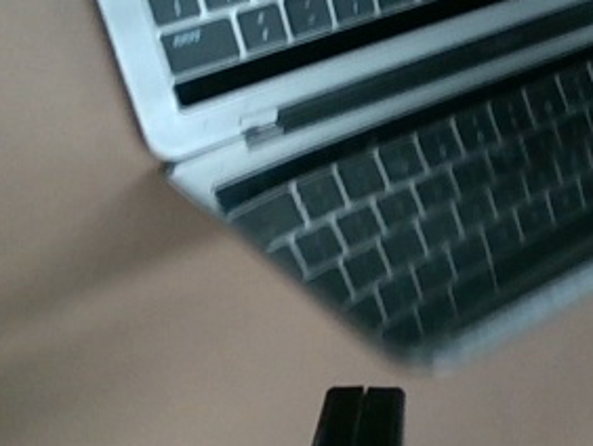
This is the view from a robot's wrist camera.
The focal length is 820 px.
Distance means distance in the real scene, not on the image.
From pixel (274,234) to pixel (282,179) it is 61 millimetres.
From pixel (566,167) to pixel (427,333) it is 80 millimetres.
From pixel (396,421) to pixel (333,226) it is 76 millimetres.
